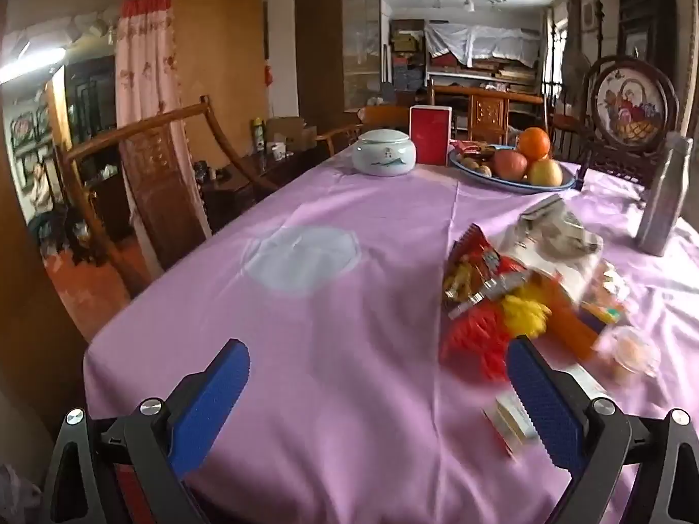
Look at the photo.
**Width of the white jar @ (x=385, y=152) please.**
13.2 centimetres

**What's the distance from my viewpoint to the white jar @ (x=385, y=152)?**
60.3 centimetres

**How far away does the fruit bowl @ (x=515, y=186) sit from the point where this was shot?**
56.7 centimetres

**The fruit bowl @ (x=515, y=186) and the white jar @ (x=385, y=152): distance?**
26.7 centimetres

